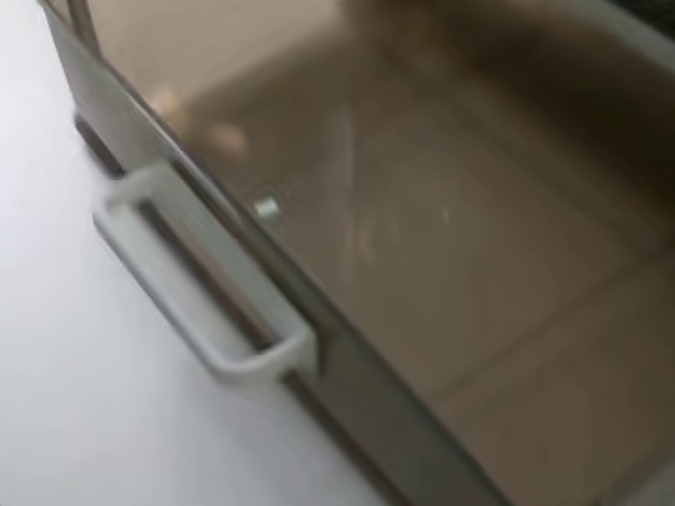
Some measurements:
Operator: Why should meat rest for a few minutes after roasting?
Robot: Resting helps the meat hold on to its juices, so less runs out when it is cut.
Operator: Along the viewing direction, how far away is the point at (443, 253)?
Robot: about 45.9 cm
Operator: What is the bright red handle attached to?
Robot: The handle isn't red; it is a pale white or light grey, and it sits along a grey edge.
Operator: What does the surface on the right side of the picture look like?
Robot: It is a brownish surface with faint straight lines that look like the joints between tiles.
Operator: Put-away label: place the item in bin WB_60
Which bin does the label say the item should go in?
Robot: The label says it should go in bin WB_60.
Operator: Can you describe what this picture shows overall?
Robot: This is a blurry, tilted close-up of a pale, rounded rectangular handle beside a long grey edge. A plain whitish area fills the lower left, and a brownish area with faint straight lines fills much of the right.
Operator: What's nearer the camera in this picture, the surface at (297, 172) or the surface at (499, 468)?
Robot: the surface at (499, 468)
